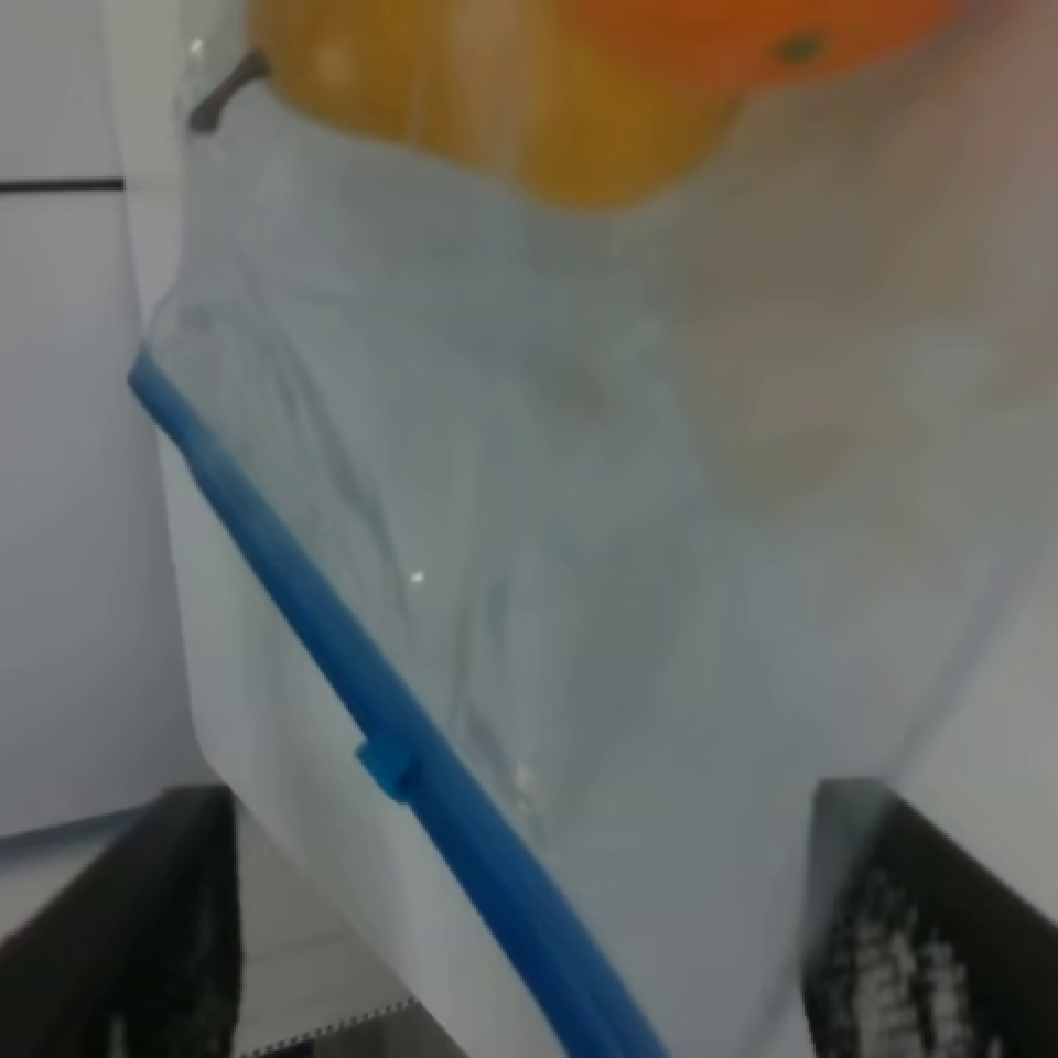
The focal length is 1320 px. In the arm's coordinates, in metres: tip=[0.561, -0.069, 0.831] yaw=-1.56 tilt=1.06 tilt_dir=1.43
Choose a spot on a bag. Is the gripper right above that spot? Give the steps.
Bag: pixel (657, 552)
Spot straight below the gripper: right of the image
Error right in the image ≈ -0.125 m
Error up in the image ≈ -0.016 m
Image right, in the arm's axes = (cos(yaw), sin(yaw)) = (cos(-1.56), sin(-1.56)) = (0.011, -1.000)
Image up, in the arm's axes = (-sin(yaw), cos(yaw)) = (1.000, 0.011)
Move = error right · image right + error up · image up = -0.125 · (0.011, -1.000) + (-0.016) · (1.000, 0.011) = (-0.017, 0.125) m
New position = tip + move = (0.561, -0.069) + (-0.017, 0.125) = (0.544, 0.056) m
Distance to move = √((-0.017)² + 0.125²) = 0.126 m
Lined up (within 0.02 m)? 0.126 ≥ 0.02, so no
